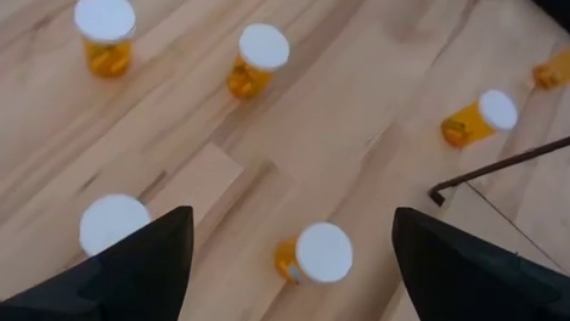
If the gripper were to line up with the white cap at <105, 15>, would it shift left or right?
left
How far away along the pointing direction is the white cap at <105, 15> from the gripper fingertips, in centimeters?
around 23.2 cm
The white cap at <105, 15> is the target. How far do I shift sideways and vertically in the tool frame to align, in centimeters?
left by 13.7 cm and up by 5.8 cm
